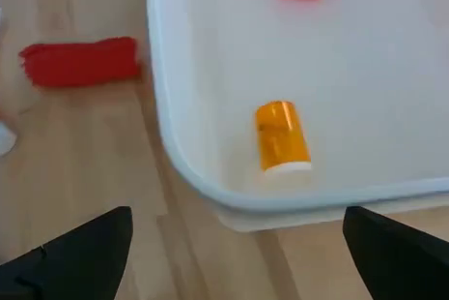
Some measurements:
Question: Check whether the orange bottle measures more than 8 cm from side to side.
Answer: nope

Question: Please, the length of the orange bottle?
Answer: 6.3 cm

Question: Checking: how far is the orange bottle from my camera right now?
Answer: 27.8 cm

